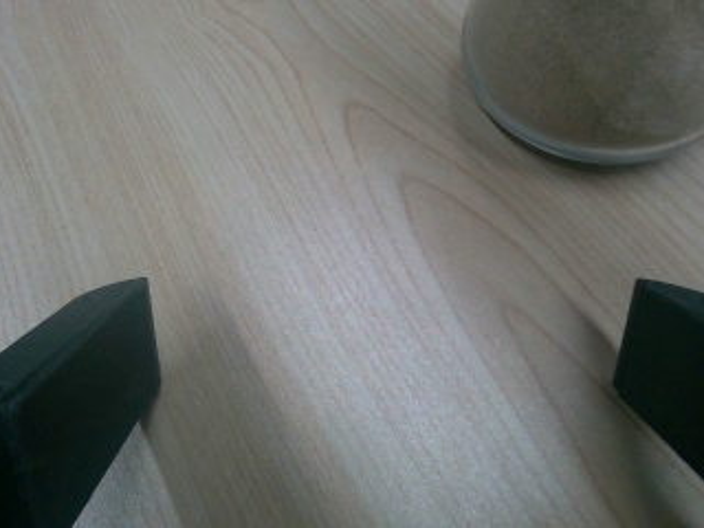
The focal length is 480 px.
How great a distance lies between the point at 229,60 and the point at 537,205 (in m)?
0.141

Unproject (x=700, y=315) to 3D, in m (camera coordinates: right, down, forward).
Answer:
(0.057, 0.008, 0.079)

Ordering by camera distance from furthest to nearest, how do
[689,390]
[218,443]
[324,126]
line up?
[324,126] → [218,443] → [689,390]

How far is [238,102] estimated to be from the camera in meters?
0.194

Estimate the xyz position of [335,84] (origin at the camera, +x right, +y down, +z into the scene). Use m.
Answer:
(-0.007, -0.075, 0.198)

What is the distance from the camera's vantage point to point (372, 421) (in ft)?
0.449

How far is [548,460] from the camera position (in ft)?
0.433

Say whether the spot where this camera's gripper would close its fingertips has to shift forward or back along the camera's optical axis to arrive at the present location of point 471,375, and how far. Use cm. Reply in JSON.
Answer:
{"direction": "forward", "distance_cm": 3.1}

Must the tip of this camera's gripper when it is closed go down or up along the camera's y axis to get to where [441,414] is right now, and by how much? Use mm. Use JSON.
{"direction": "down", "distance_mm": 37}

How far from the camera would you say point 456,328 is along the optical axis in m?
0.150

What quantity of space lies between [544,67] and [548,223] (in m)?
0.052

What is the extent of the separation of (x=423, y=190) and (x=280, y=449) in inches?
3.92

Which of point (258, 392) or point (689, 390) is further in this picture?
point (258, 392)

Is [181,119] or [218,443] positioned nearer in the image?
[218,443]

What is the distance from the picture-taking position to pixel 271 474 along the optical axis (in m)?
0.130

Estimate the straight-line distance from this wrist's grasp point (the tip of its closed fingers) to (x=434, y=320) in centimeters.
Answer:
4.5

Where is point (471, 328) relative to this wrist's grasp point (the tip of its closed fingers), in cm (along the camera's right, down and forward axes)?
(3.1, 1.4, 3.7)

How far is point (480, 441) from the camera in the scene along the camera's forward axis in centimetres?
13.4

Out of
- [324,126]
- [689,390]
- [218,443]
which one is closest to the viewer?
[689,390]

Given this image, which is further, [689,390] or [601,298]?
[601,298]

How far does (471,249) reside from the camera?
0.162 m

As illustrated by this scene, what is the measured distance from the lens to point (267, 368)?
14.4 cm

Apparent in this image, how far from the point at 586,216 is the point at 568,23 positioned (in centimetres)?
6.6

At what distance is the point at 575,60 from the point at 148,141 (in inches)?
5.94

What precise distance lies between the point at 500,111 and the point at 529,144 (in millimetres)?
19

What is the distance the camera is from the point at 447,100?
7.63 inches

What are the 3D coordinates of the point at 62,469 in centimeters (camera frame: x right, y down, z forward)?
(-4.2, 3.0, 6.7)
